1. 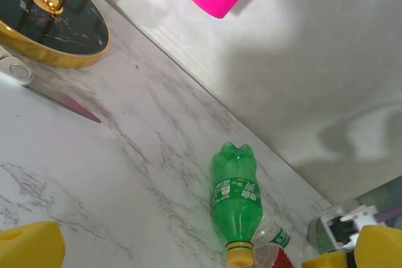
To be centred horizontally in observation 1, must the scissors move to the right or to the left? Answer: Right
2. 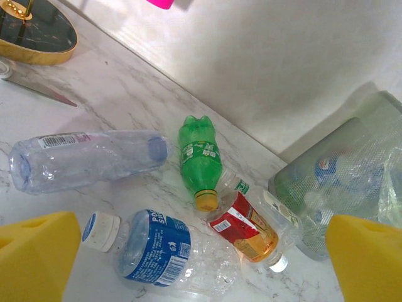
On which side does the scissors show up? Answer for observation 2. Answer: Left
